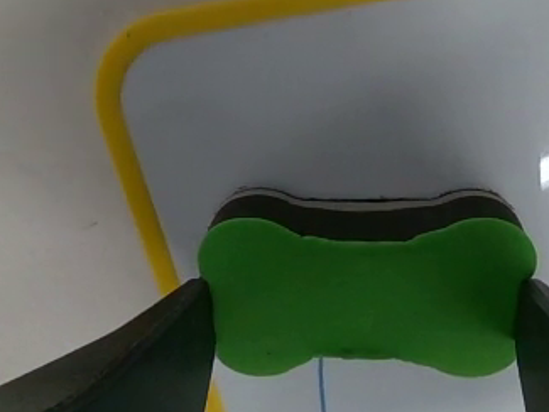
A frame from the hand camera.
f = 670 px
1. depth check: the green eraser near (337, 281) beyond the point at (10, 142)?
no
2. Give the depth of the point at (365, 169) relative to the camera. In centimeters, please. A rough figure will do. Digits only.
15
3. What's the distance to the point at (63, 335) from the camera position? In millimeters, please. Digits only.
185
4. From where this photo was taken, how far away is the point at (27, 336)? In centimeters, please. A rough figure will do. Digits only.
19
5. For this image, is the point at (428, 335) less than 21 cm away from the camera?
yes
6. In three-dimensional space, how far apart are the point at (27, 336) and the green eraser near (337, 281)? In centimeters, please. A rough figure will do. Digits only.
9
